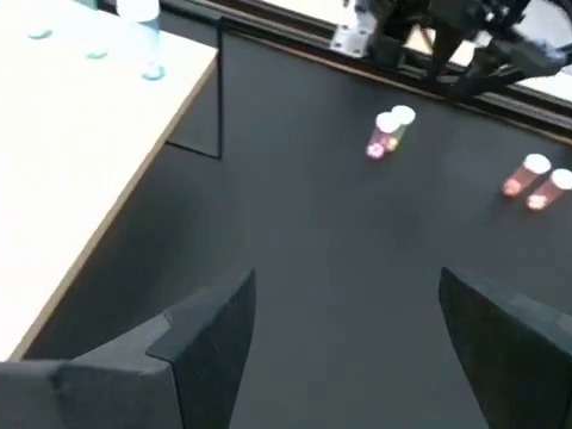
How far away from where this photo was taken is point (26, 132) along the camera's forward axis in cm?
28.9

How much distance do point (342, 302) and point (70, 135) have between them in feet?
0.936

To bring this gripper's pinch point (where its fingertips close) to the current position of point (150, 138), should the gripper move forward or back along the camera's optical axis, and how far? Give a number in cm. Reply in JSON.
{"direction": "forward", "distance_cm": 19.2}

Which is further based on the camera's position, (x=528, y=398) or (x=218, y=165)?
(x=218, y=165)

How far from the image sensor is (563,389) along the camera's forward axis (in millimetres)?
58

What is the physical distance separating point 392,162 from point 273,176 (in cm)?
16.3

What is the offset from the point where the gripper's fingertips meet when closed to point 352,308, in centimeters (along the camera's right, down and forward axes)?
(5.2, 7.8, 29.0)

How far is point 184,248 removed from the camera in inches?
16.25

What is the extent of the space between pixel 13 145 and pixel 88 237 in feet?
0.313

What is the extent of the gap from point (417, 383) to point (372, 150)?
0.283 metres

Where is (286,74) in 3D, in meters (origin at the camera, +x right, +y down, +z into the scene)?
(0.002, -0.206, 0.570)

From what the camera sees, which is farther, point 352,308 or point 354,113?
point 354,113

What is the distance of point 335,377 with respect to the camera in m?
0.361

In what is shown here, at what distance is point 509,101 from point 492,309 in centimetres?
62.8

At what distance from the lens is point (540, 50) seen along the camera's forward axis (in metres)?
0.348

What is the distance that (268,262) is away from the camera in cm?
41.4

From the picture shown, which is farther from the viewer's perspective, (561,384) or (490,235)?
(490,235)

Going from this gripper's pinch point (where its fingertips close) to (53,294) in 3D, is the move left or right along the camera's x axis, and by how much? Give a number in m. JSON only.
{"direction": "left", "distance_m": 0.154}

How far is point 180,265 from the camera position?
40.3 cm

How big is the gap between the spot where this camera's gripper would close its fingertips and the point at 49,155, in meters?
0.259

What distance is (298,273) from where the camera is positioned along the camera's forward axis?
16.23 inches

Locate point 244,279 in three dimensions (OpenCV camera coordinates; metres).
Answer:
(-0.010, 0.016, 0.095)

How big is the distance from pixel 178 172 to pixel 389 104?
1.049 ft

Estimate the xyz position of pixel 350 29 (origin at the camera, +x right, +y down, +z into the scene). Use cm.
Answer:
(10.5, -29.8, 61.5)

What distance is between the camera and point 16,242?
0.246 metres

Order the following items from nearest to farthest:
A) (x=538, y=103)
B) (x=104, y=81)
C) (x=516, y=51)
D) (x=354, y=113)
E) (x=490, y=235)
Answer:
(x=104, y=81) < (x=516, y=51) < (x=490, y=235) < (x=354, y=113) < (x=538, y=103)

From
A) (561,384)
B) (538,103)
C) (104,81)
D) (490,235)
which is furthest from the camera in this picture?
(538,103)
